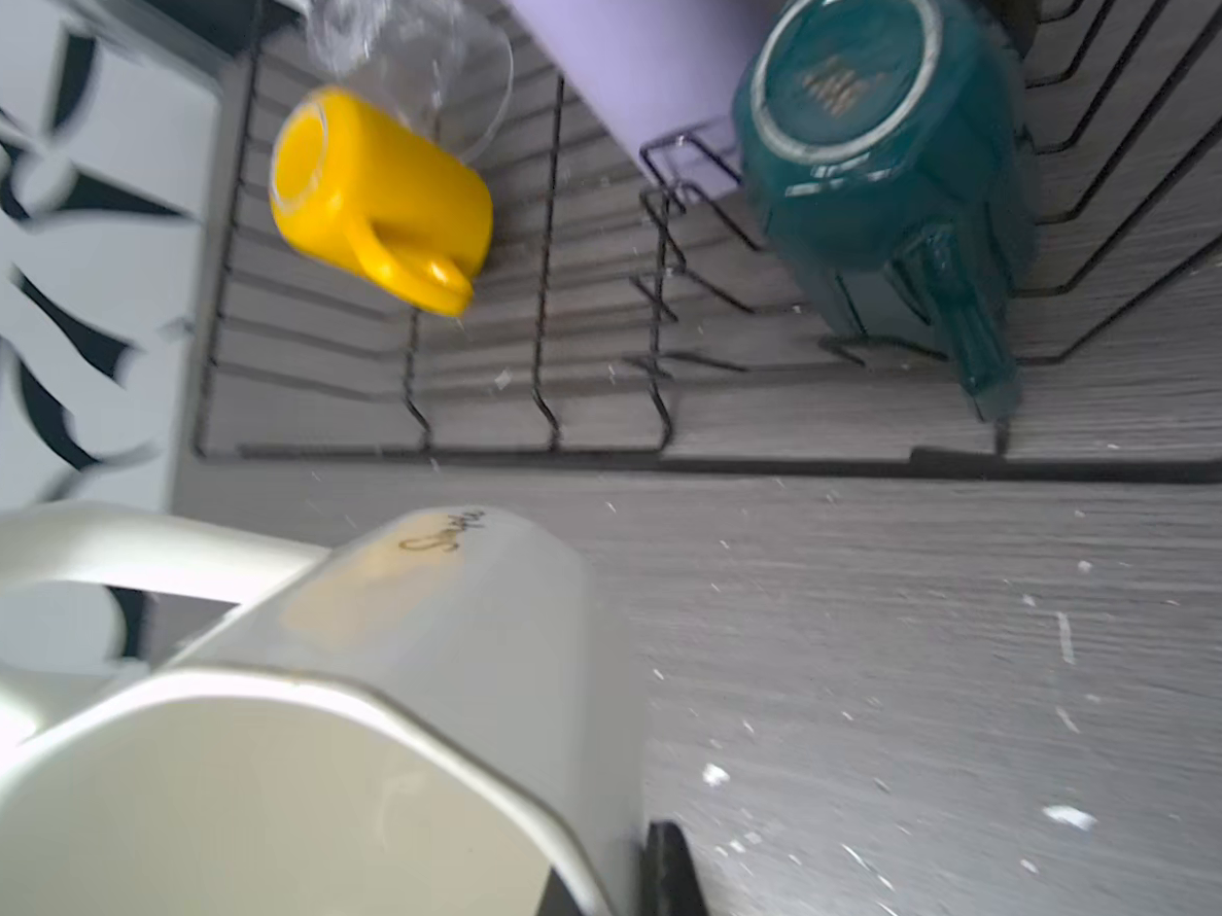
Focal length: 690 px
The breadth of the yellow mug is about 78 millimetres.
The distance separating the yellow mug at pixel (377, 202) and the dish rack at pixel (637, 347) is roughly 147 millimetres.
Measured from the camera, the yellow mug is 347 millimetres away.
